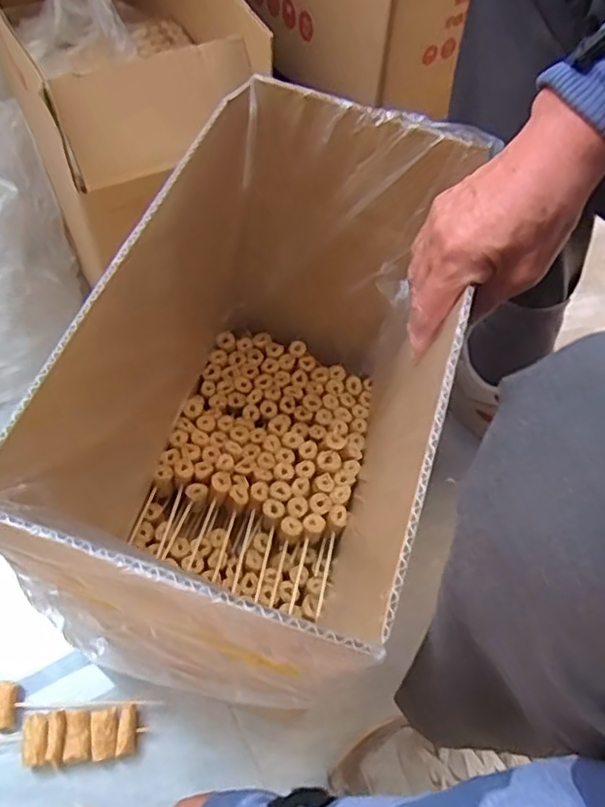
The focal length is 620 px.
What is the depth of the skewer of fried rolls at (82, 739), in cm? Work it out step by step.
Edge pixels: (21, 742), (143, 730)
Actual size ≈ 10.1 cm
Apparent size = sqrt((143 - 21)^2 + (742 - 730)^2) = 123 px
Depth = focal length * actual size / apparent size = 620 * 10.1 / 123 = 50.9 cm
